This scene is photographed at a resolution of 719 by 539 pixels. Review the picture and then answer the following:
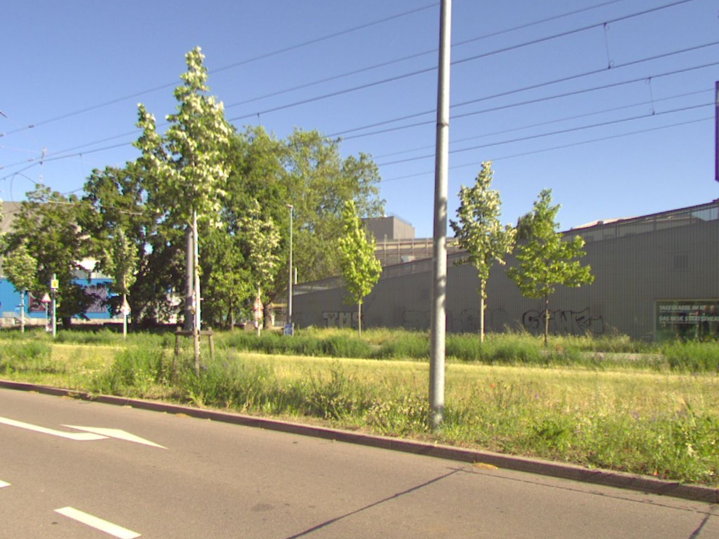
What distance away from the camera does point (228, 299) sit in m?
50.7

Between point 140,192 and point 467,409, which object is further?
point 140,192

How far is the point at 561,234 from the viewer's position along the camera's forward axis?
112ft

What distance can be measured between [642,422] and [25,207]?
66785mm

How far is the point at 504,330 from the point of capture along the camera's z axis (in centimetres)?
4108

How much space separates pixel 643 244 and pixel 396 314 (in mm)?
17342

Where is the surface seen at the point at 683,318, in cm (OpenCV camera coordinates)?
(1685, 254, 3438)

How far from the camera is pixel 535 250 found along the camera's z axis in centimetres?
3470

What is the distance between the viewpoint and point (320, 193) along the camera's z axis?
65.9 m

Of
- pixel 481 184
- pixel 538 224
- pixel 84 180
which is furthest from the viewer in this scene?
pixel 84 180

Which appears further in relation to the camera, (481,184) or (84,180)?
(84,180)

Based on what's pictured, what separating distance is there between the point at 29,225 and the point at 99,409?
5814cm

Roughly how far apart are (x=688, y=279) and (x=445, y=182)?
103 feet

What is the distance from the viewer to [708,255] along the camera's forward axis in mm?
33868

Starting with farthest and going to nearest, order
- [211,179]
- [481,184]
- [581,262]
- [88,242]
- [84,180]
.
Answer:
[84,180], [88,242], [581,262], [481,184], [211,179]

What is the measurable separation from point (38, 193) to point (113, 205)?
8955mm

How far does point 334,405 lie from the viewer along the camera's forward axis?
827 cm

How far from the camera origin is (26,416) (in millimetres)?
8988

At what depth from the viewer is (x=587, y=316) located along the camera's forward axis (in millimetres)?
37686

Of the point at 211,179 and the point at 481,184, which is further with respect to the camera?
the point at 481,184

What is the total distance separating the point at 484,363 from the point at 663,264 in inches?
864

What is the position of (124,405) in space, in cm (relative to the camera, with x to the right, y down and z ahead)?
(-366, 205, 972)

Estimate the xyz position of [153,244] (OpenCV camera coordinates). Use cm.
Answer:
(-2122, -250, 6540)
